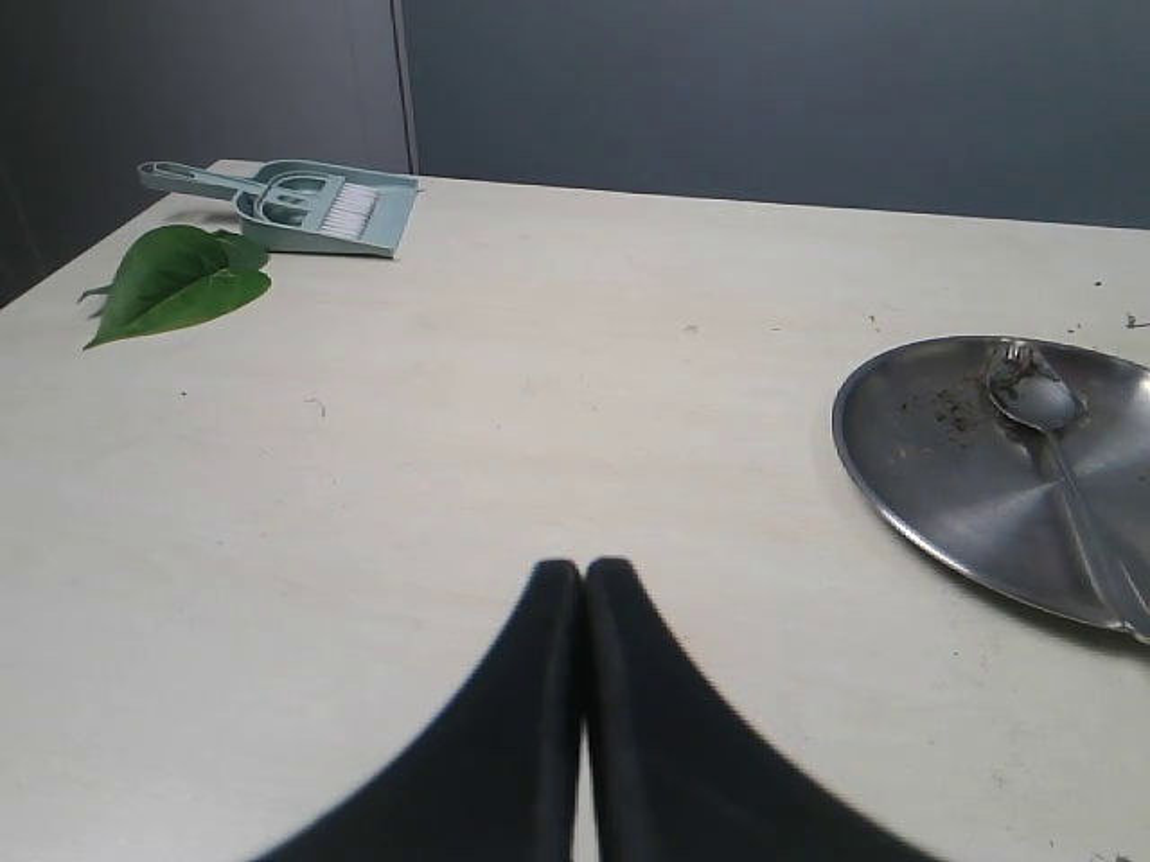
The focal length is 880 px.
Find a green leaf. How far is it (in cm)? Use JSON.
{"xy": [245, 252], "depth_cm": 58.6}
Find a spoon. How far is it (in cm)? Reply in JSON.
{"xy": [1028, 390], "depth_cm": 44.6}
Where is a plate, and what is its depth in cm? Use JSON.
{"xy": [960, 476], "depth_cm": 40.3}
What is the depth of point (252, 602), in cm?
34.4
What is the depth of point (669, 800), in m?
0.065
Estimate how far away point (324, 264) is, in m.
0.585
